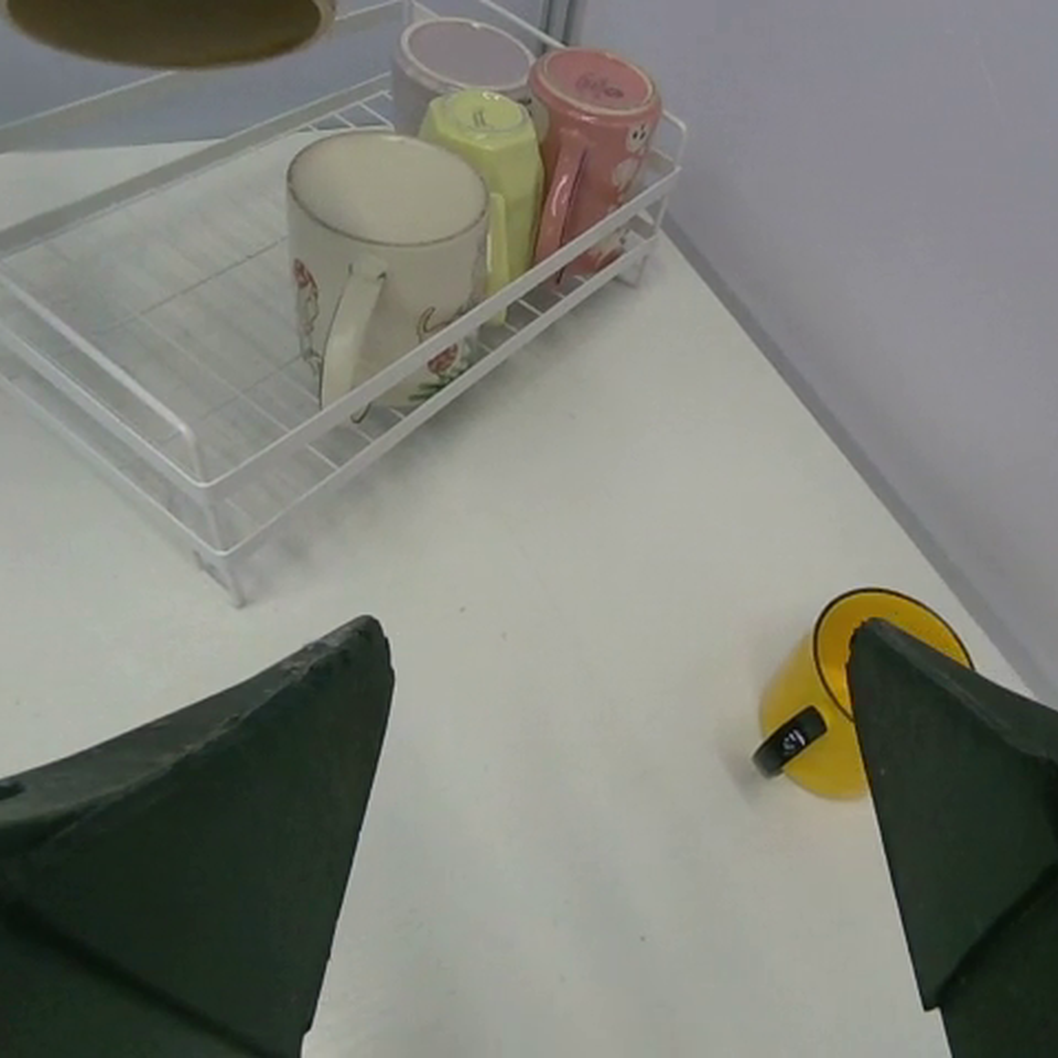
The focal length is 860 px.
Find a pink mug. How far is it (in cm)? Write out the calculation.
Position in the image: (594, 104)
Opposite edges: (594, 48), (599, 218)
Apparent span = √((599 − 594)² + (218 − 48)²) = 170 px
Real span ≈ 10.6 cm
Depth = focal length × real span ÷ apparent span = 860 × 10.6 ÷ 170 = 53.6 cm
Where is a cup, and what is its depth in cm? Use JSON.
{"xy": [389, 210], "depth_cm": 42.4}
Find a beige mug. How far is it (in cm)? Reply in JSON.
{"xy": [173, 34], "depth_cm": 26.1}
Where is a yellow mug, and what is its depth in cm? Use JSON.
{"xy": [805, 706], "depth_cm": 42.3}
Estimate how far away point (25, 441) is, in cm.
47.6
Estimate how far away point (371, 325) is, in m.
0.43
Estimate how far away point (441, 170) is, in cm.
45.2
